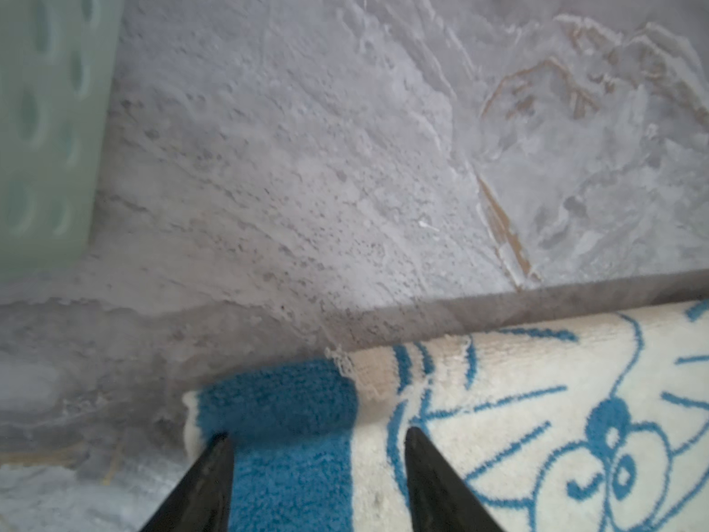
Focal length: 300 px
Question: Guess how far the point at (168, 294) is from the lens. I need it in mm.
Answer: 90 mm

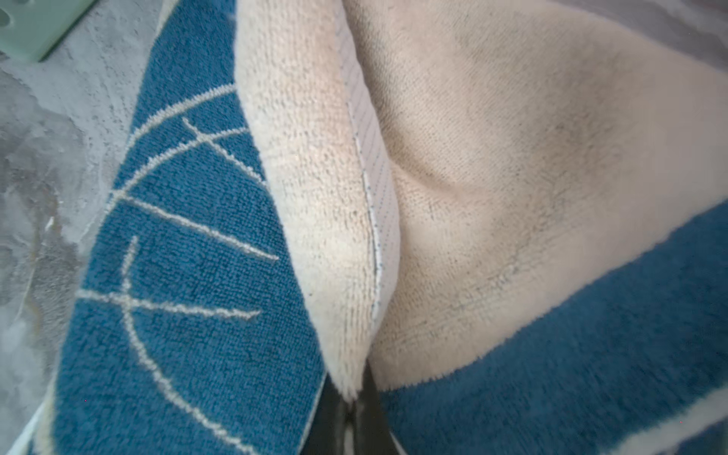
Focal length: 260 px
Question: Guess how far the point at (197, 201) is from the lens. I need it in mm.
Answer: 107 mm

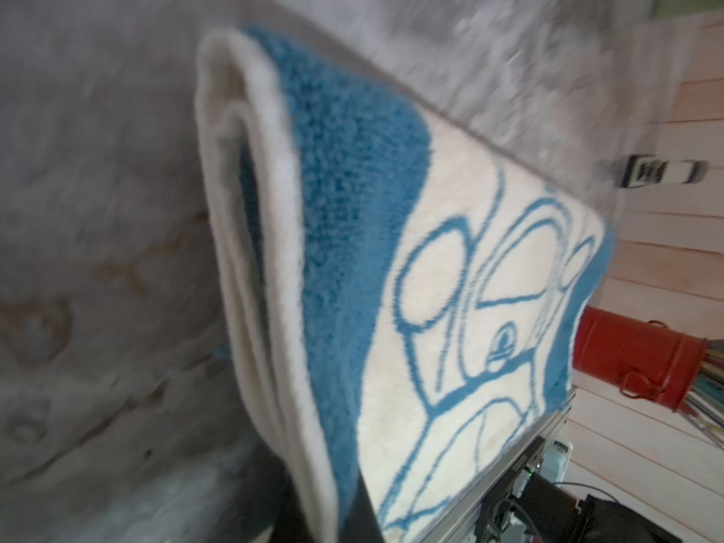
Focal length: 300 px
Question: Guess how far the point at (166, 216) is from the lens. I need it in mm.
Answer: 67 mm

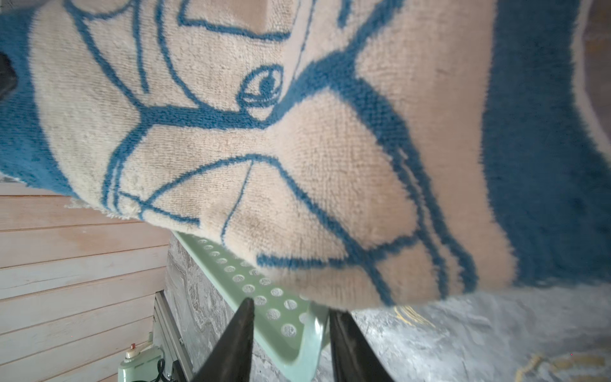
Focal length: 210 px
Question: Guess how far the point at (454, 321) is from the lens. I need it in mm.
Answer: 125 mm

